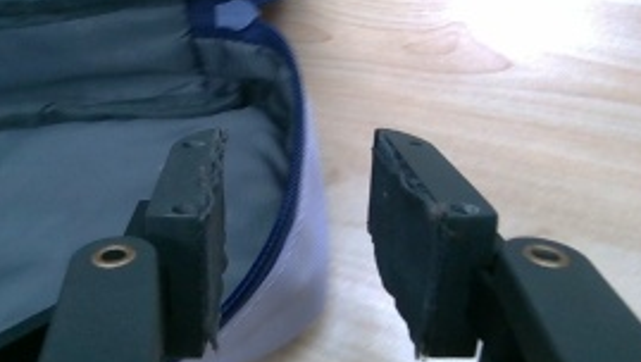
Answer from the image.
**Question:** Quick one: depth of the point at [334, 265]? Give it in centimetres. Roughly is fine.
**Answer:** ~16 cm

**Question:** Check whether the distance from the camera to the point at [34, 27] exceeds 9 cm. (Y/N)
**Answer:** Y

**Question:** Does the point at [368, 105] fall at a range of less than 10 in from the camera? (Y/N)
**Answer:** Y

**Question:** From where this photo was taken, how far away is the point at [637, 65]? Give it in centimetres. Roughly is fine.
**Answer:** ~19 cm

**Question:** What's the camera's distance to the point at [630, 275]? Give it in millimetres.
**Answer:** ~161 mm

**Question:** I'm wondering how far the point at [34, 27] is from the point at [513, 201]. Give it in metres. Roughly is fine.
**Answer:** ~0.17 m

